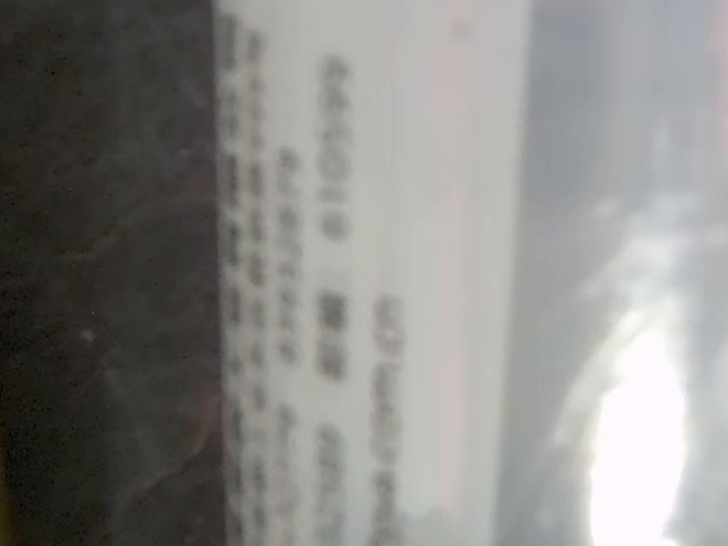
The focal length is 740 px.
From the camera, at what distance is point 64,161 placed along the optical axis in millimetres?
87

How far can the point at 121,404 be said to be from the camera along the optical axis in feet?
0.31

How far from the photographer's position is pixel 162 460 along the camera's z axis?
0.10m

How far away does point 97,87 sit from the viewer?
0.279 ft

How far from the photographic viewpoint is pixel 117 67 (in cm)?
8.4

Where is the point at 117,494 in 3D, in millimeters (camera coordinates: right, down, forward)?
(-29, 26, 97)

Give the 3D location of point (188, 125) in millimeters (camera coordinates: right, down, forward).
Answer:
(-19, -15, 85)

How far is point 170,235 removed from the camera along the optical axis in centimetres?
8.8

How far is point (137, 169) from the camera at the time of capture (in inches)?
3.41

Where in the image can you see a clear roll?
[546,191]

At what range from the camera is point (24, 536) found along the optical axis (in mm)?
100
